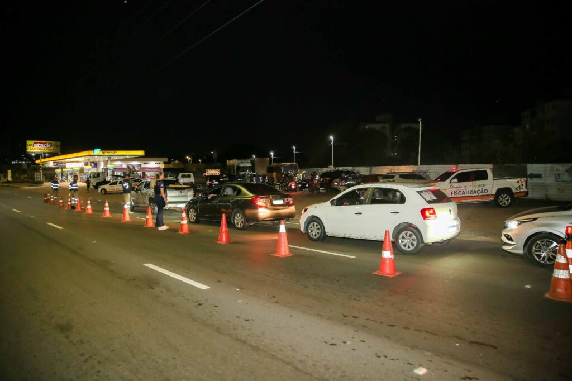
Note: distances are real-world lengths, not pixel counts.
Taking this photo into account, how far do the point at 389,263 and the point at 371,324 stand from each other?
8.44 ft

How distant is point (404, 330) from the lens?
4965 mm

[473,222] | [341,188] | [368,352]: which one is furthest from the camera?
[341,188]

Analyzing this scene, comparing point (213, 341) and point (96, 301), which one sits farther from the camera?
point (96, 301)

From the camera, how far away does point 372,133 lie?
257ft

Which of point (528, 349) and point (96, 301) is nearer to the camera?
point (528, 349)

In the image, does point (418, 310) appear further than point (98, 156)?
No

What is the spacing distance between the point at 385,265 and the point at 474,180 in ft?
39.7

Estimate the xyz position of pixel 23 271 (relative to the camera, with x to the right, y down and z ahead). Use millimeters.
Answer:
(-5040, 1551, 8141)

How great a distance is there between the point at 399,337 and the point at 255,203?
8754mm

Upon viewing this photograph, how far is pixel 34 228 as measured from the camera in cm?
1466

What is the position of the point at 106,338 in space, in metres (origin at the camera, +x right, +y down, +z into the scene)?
(-2.04, 1.68, 4.80)

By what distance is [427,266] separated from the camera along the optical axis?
8.21m

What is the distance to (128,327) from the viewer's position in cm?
514

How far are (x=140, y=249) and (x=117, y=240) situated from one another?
6.10 ft

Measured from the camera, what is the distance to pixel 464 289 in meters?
6.64

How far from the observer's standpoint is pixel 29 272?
7992 millimetres

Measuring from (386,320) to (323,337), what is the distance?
1.00m

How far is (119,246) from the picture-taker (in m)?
10.7

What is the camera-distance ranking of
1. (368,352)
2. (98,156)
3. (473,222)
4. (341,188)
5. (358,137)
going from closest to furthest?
(368,352) → (473,222) → (341,188) → (98,156) → (358,137)

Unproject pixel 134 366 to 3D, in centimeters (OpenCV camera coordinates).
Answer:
(-148, 172, 414)

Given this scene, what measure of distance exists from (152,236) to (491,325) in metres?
9.72

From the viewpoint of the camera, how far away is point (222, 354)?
4359mm
